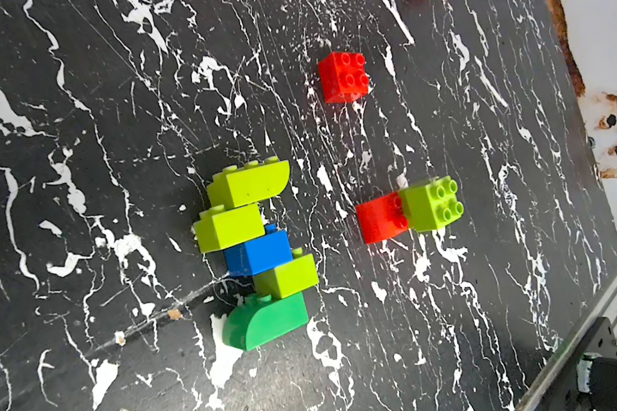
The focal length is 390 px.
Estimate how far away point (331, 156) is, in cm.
30.8
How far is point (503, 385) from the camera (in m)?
0.389
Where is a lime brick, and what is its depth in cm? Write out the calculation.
Location: (289, 278)
Opposite edges: (255, 289), (314, 263)
Apparent span = sqrt((314 - 255)^2 + (289 - 263)^2) = 64 px
Physical span: about 4.1 cm
Depth = focal length * physical span / apparent span = 390 * 4.1 / 64 = 25.0 cm
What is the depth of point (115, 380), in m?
0.211
